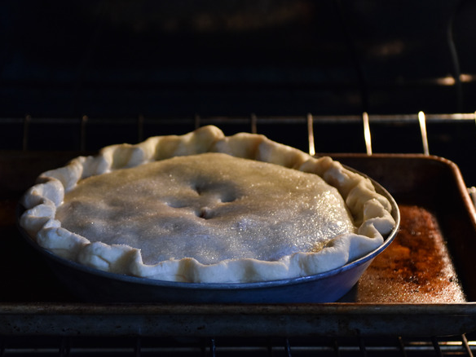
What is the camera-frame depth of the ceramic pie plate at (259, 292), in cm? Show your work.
Edges: (46, 266), (401, 220)
Actual span across the view ≈ 20.7 cm
Apparent span = √((401 - 46)² + (266 - 220)²) = 358 px
Focal length ≈ 1500 px
Distance from the camera = focal length × actual span / apparent span = 1500 × 20.7 / 358 = 86.7 cm
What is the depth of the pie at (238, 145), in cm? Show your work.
Edges: (21, 203), (392, 203)
Actual span across the view ≈ 23.3 cm
Apparent span = 392 - 21 = 371 px
Distance from the camera = focal length × actual span / apparent span = 1500 × 23.3 / 371 = 94.2 cm
